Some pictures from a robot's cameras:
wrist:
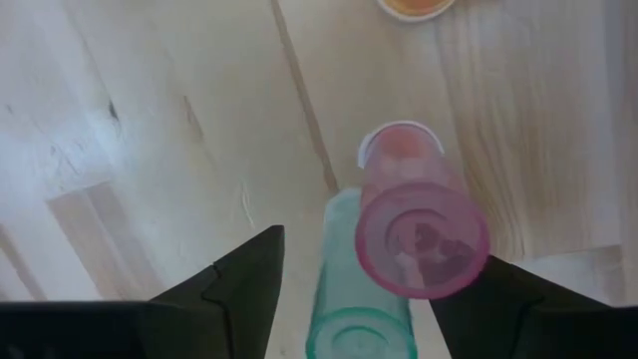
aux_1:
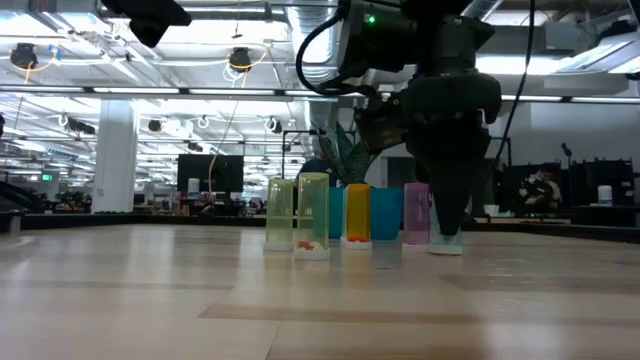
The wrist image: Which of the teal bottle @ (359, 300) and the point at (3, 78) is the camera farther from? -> point at (3, 78)
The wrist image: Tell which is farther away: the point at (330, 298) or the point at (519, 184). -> point at (519, 184)
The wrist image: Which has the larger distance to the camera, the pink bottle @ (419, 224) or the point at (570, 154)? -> point at (570, 154)
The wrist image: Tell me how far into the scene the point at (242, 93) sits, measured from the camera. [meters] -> 0.11
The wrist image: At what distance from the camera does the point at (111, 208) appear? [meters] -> 0.14
